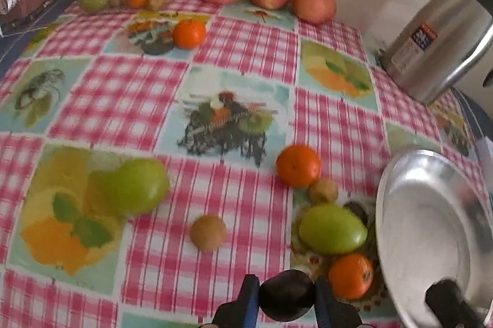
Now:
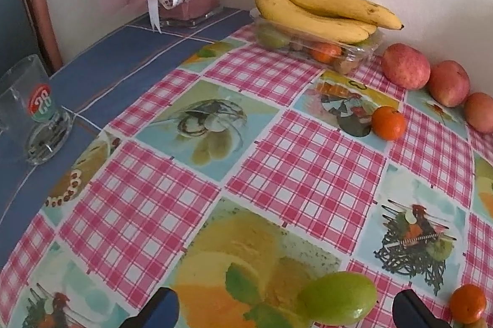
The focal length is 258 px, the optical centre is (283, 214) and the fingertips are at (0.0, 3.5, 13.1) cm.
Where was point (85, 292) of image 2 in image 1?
out of view
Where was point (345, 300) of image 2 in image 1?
[137, 184]
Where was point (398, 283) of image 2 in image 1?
[207, 163]
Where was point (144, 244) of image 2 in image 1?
out of view
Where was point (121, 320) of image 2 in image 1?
out of view
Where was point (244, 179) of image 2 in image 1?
[60, 123]
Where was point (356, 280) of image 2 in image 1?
[140, 162]
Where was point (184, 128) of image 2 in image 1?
[19, 105]
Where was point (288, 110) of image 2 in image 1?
[99, 56]
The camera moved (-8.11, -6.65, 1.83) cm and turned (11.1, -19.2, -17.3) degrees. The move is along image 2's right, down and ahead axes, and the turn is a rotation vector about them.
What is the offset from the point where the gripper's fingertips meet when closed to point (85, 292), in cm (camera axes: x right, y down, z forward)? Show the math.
In image 1: out of view, so can't triangulate
Depth ~ 15.7 cm
Right of the camera ~ -16.1 cm
Down from the camera ~ 6.4 cm
From the fingertips = (right, down, depth) - fingertips = (-16.1, 6.4, 15.7) - (0.0, 3.5, 13.1) = (-16.1, 2.9, 2.6) cm
Between the fingers? no
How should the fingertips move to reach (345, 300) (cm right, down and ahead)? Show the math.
In image 1: (137, 184)
Lens distortion: too large to triangulate
Depth ~ 15.6 cm
Right of the camera ~ 4.0 cm
Down from the camera ~ 5.6 cm
From the fingertips = (right, down, depth) - fingertips = (4.0, 5.6, 15.6) - (0.0, 3.5, 13.1) = (4.0, 2.1, 2.5) cm
Between the fingers? no
